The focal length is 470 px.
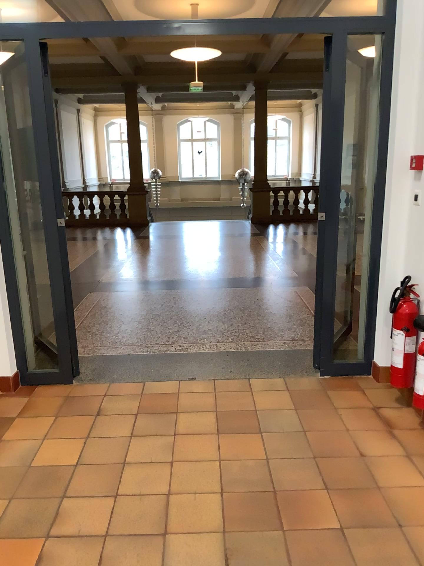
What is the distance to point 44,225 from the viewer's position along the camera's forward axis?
3.13m

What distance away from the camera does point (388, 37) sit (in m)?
2.85

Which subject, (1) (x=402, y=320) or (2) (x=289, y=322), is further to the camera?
(2) (x=289, y=322)

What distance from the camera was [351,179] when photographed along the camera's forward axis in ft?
13.1

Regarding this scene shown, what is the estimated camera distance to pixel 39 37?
2.87m

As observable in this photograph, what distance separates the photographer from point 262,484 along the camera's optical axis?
7.50ft

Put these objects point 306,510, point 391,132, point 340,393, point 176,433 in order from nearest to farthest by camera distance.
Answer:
1. point 306,510
2. point 176,433
3. point 391,132
4. point 340,393

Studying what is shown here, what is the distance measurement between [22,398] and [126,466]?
1.11m

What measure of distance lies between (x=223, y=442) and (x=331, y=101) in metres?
2.18

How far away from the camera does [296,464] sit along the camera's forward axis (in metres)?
2.43

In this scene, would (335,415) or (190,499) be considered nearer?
(190,499)

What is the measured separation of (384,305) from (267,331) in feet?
4.52

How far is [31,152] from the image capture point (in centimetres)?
328

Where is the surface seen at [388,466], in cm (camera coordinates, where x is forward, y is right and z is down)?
(241, 91, 97)

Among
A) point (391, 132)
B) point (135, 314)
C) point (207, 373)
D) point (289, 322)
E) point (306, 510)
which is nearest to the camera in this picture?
point (306, 510)

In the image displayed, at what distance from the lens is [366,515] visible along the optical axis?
2.09 metres

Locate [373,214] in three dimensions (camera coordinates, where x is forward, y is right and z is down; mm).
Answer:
(3170, 1094, -420)

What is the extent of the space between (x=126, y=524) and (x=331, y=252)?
2.19 m

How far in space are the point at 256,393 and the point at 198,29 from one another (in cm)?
240

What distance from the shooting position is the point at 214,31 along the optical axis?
2951 millimetres

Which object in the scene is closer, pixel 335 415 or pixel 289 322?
pixel 335 415

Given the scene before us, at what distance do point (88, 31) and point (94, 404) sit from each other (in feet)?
7.76

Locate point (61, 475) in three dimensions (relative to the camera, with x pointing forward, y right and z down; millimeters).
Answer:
(2375, -754, 1003)
